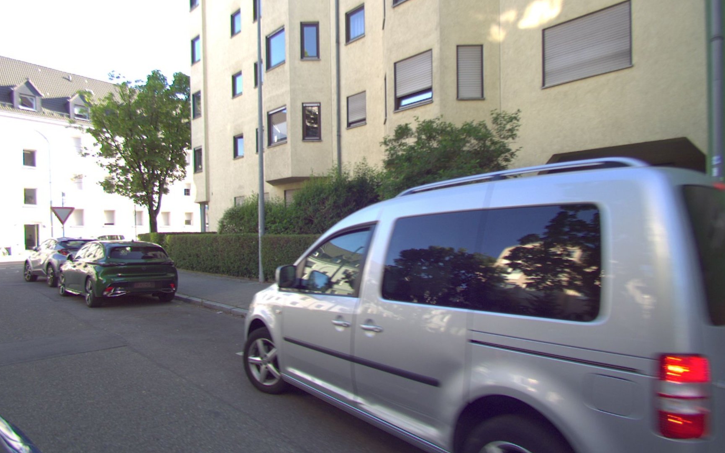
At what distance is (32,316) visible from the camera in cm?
799

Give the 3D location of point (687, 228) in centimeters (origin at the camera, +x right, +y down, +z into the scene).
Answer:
(122, 1, 161)

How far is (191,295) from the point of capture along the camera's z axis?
10.3 meters

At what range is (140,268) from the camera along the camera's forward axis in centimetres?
888

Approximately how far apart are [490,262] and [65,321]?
7.98m

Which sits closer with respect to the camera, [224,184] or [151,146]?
[224,184]

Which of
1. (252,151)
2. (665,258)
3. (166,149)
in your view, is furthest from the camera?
(166,149)

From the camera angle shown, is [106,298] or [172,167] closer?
[106,298]

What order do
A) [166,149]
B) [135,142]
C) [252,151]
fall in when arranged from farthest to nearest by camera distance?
[166,149], [135,142], [252,151]

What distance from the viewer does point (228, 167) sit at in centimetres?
1927

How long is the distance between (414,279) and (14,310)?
901 centimetres

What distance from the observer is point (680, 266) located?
158 cm

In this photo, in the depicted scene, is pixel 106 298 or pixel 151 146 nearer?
pixel 106 298

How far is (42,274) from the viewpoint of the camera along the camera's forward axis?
509 inches

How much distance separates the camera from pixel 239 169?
18.5 m

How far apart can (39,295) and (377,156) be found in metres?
10.2

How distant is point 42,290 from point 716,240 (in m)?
15.2

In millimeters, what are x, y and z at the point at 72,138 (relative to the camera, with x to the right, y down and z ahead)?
(-25002, -7362, 35228)

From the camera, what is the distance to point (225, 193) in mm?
19453

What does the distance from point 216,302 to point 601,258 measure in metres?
8.67

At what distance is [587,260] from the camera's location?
1.91m

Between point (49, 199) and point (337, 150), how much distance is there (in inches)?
1246

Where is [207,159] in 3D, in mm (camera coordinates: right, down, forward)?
(-7716, -3253, 20522)
